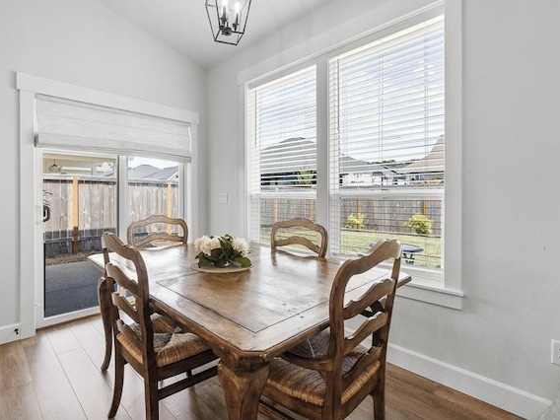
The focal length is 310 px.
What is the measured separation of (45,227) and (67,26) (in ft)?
6.01

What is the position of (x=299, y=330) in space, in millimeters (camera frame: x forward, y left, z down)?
(994, -60, 386)

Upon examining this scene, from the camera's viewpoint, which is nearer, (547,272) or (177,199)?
(547,272)

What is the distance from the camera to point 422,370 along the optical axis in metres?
2.07

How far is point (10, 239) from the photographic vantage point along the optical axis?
245cm

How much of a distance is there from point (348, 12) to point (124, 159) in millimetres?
2496

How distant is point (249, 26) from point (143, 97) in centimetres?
131

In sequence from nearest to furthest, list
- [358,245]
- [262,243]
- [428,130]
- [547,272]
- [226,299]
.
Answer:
[226,299] → [547,272] → [428,130] → [358,245] → [262,243]

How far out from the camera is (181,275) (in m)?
1.60

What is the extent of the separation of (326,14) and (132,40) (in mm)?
1980

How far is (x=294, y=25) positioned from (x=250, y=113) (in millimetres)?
919

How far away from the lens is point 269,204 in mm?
3176

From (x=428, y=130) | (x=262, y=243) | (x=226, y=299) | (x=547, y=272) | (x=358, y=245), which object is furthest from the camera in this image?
(x=262, y=243)

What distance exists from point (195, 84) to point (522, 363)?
380 centimetres

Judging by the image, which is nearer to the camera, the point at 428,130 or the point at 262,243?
the point at 428,130

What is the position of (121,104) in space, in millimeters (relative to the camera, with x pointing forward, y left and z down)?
(3020, 1580, -1056)

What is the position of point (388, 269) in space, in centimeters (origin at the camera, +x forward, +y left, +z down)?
(185, -63, 35)

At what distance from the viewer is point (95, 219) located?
307 centimetres

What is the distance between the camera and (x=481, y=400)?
1.83 metres

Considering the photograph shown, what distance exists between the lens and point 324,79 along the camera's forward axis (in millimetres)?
2590

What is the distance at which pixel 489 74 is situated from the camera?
181cm

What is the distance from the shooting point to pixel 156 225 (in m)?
3.53

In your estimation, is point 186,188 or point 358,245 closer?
point 358,245
